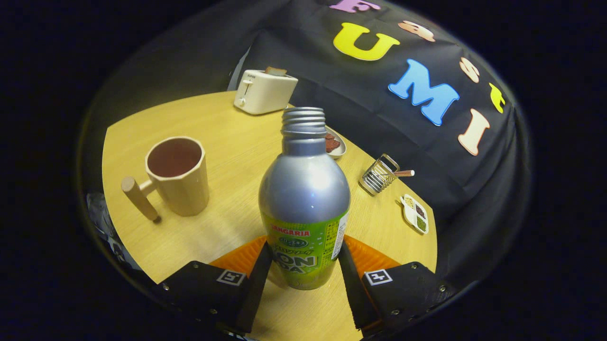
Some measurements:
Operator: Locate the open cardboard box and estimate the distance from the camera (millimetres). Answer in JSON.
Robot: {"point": null, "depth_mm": null}
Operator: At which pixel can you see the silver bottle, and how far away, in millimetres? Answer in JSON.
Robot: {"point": [303, 190], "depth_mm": 81}
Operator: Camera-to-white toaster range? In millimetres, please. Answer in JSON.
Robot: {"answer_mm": 408}
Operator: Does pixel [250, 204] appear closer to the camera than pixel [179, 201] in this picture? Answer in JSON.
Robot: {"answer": false}
